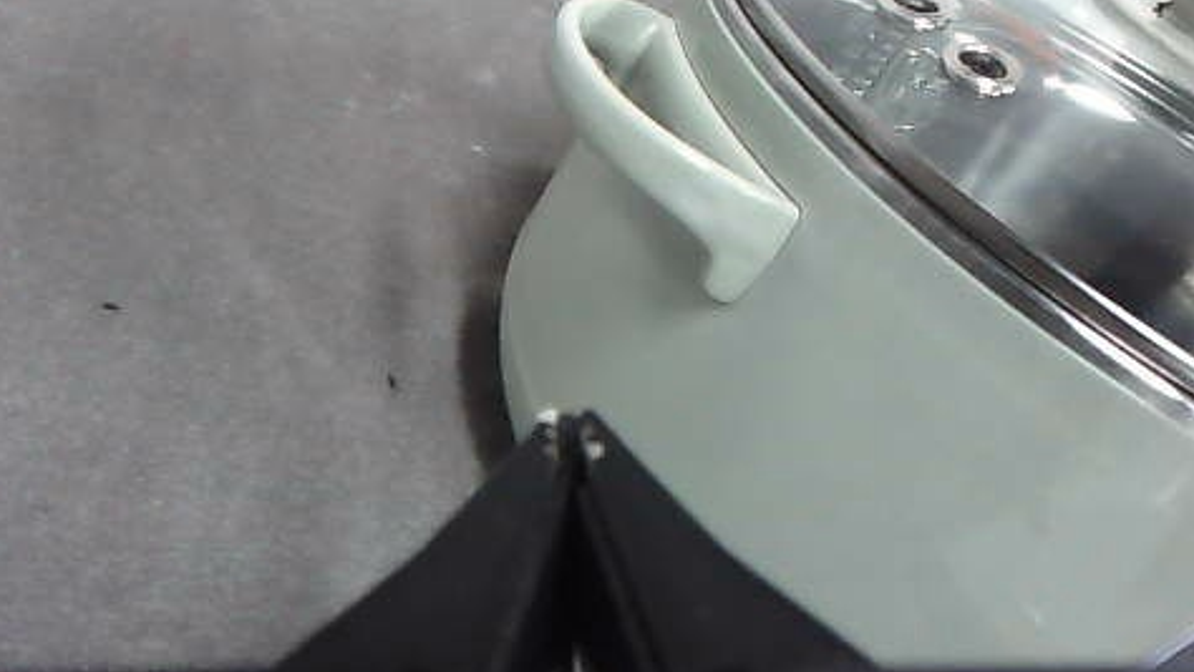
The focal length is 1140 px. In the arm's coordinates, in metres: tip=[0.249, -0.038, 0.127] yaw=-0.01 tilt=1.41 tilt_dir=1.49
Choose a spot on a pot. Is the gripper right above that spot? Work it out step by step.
Pot: pixel (940, 245)
Going straight down, the gripper lands: below the image
Gap right in the image ≈ 0.062 m
Gap up in the image ≈ 0.064 m
Image right, in the arm's axes = (cos(yaw), sin(yaw)) = (cos(-0.01), sin(-0.01)) = (1.000, -0.010)
Image up, in the arm's axes = (-sin(yaw), cos(yaw)) = (0.010, 1.000)
Move = gap right × image right + gap up × image up = 0.062 × (1.000, -0.010) + 0.064 × (0.010, 1.000) = (0.063, 0.063) m
New position = tip + move = (0.249, -0.038) + (0.063, 0.063) = (0.312, 0.025) m
Distance to move = √(0.063² + 0.063²) = 0.089 m
Lined up (within 0.02 m)? 0.089 ≥ 0.02, so no
